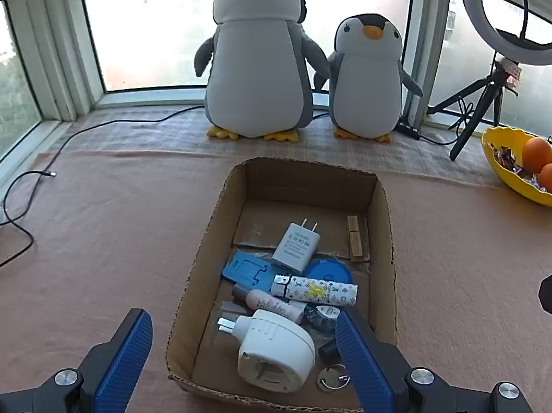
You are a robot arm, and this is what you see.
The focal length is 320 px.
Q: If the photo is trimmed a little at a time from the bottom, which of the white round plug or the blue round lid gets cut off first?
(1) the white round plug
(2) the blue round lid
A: (1) the white round plug
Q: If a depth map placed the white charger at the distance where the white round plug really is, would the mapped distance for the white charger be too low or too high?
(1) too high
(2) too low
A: (2) too low
